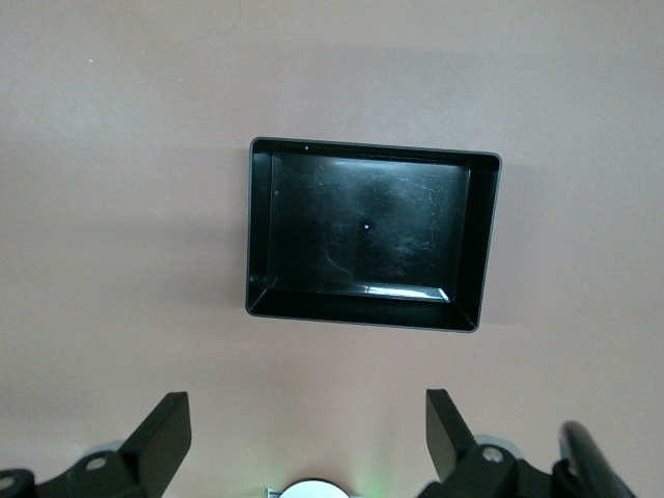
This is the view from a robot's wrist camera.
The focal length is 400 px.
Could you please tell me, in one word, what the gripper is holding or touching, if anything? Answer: Nothing
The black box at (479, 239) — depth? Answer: Depth: 56.3cm.
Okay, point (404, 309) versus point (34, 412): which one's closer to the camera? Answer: That's point (404, 309).
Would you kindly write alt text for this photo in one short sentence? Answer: A black rectangular tray lies on a plain, pale surface, with dark gripper parts along the bottom edge.
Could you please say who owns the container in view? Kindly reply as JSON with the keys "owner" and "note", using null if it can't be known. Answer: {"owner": null, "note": "I'm sorry, the photo doesn't show who owns it."}
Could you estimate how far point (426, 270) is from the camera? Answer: Close to 63.5cm.
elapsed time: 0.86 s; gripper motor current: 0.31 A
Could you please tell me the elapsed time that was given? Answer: It's 0.86 s.
